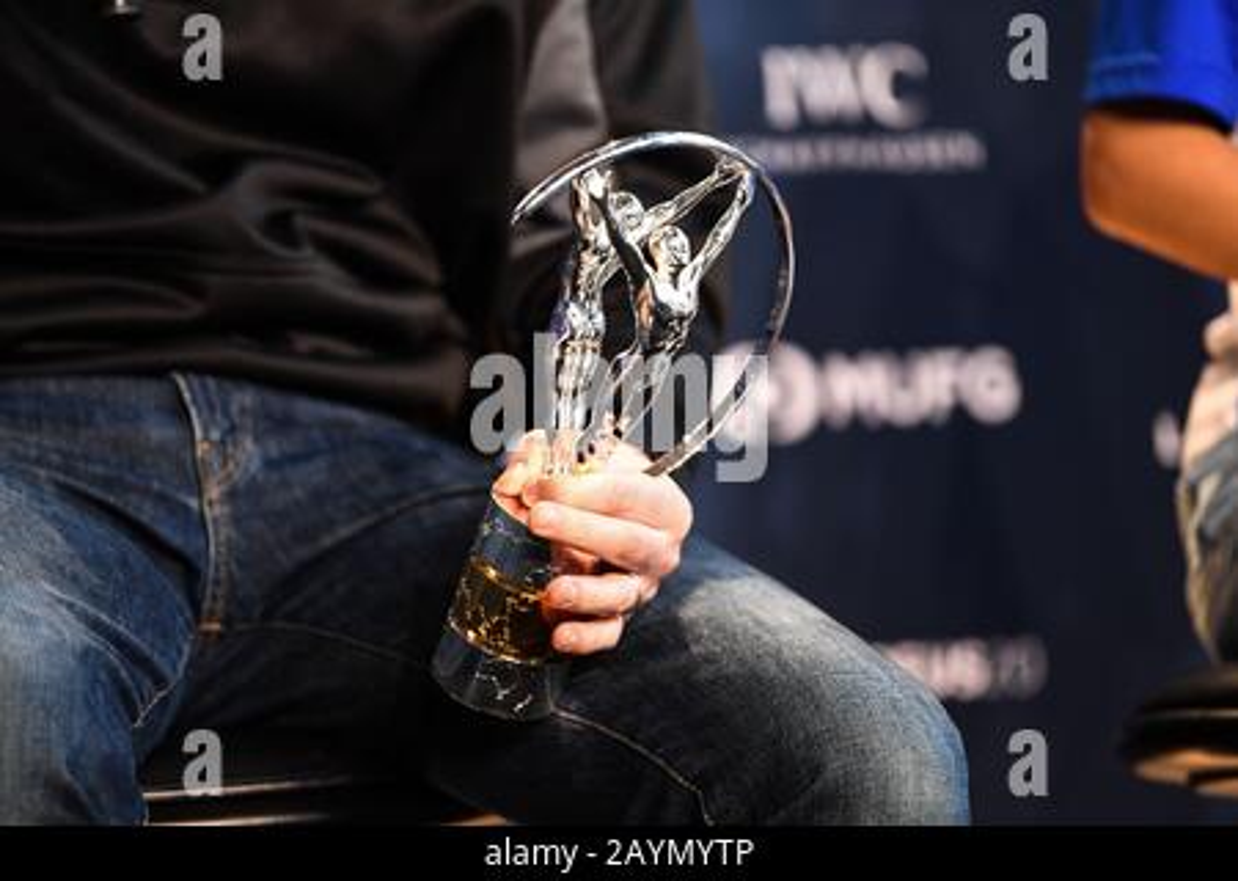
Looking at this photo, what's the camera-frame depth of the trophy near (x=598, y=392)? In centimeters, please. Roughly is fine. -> 149 centimeters
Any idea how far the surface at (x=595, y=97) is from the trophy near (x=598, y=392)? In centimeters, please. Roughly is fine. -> 40 centimeters
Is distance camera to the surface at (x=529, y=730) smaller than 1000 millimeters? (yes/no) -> no
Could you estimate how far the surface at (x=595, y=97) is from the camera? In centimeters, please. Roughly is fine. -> 185 centimeters
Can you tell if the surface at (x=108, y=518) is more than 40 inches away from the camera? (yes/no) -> yes
